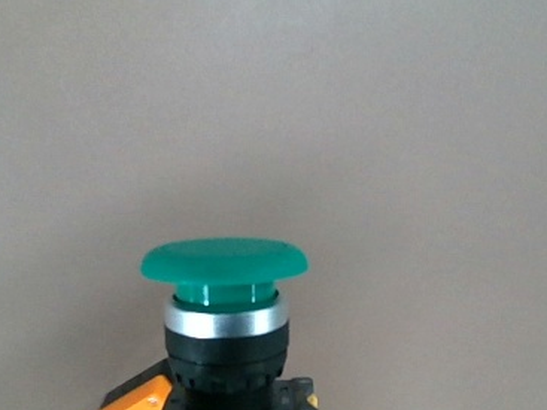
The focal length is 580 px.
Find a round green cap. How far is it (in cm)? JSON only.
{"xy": [218, 275], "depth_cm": 13.4}
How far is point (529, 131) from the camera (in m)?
0.459
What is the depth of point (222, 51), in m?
0.438
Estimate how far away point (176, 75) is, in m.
0.443
